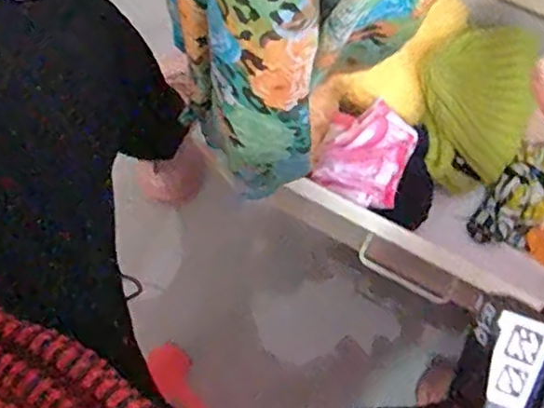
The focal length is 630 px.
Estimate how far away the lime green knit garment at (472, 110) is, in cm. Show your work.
Endpoints: (474, 25), (474, 189)
Physical size ≈ 16.7 cm
Size in pixels = 189 - 25 = 164 px
Depth = focal length × physical size / size in pixels = 630 × 16.7 / 164 = 64.2 cm
